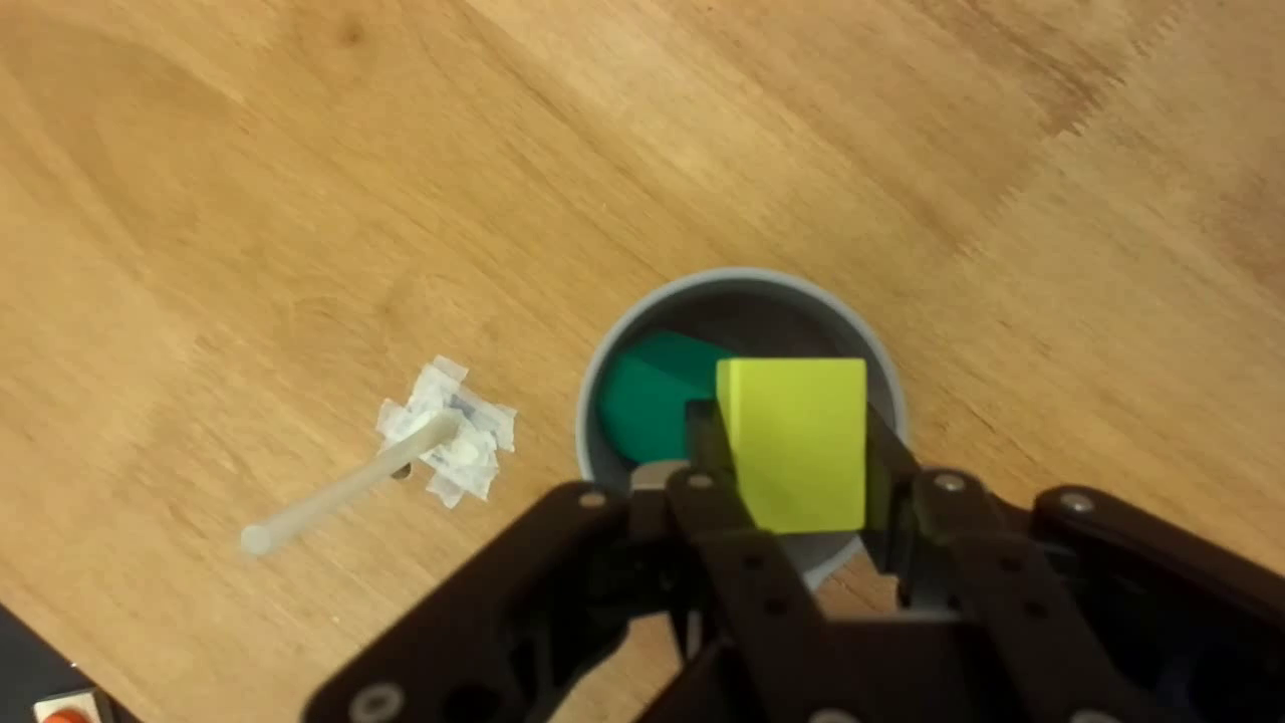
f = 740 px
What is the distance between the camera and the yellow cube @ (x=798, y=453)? approximately 15.1 centimetres
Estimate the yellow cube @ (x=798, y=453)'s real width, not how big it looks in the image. approximately 2.8 centimetres
